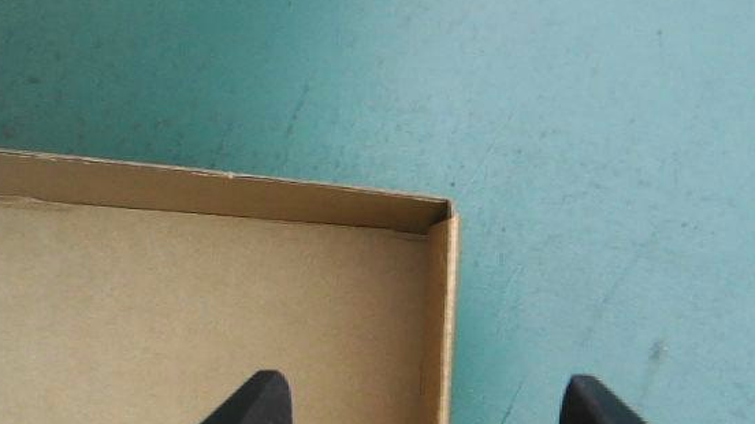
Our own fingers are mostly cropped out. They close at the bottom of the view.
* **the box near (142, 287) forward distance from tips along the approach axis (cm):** 17.7
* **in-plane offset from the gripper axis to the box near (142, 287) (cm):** left: 12.6 / down: 5.4
